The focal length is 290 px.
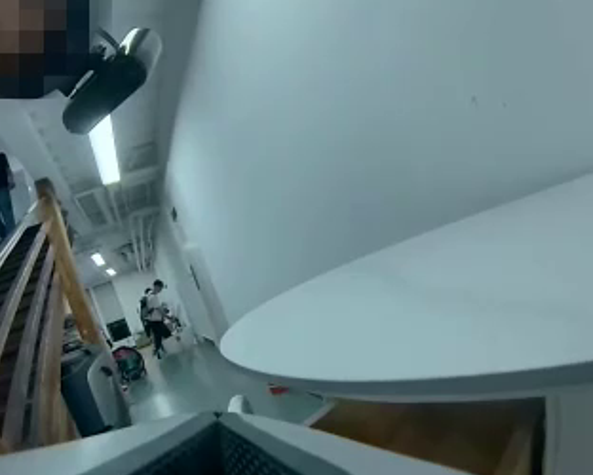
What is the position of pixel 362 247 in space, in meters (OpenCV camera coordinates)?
(0.218, 0.033, 0.972)

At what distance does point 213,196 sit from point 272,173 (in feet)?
2.747

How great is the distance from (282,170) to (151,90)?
1795 millimetres

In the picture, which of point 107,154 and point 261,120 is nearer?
point 261,120

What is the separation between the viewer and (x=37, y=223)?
174.6 cm

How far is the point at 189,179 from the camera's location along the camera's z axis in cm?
232.6

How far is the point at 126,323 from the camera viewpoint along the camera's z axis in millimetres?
4286

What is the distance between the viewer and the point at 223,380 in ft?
7.355

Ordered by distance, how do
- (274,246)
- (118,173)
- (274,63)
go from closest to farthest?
(274,63)
(274,246)
(118,173)

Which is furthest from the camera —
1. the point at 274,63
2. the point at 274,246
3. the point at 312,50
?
the point at 274,246

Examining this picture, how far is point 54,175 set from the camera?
213.8cm

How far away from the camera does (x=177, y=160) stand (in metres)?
2.405

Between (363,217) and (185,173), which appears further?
(185,173)

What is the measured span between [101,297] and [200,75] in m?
4.545

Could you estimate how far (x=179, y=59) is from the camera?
167.0cm

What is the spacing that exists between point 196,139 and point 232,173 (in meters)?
0.536

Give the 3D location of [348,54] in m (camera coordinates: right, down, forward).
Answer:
(0.159, -0.505, 0.758)

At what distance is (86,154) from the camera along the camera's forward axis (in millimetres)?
2418

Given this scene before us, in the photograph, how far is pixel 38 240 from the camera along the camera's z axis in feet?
4.702

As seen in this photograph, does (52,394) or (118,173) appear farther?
(118,173)

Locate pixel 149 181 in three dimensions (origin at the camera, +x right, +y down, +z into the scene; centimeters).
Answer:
(-189.9, -79.0, 344.9)

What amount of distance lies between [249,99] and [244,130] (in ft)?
0.546

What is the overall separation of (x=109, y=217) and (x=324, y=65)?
12.861 ft
